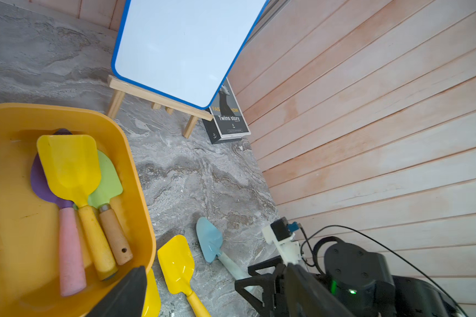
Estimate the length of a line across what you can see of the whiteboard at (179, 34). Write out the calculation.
Real size ≈ 20.7 cm
Edge pixels: (123, 13), (237, 56)
Size in pixels = sqrt((237 - 123)^2 + (56 - 13)^2) = 122 px
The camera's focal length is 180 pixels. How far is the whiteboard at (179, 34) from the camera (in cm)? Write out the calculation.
Depth = focal length * real size / size in pixels = 180 * 20.7 / 122 = 30.5 cm
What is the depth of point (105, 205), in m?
0.28
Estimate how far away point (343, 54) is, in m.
0.54
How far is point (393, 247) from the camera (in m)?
0.55
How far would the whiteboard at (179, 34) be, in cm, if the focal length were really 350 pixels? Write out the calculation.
Depth = focal length * real size / size in pixels = 350 * 20.7 / 122 = 59.4 cm
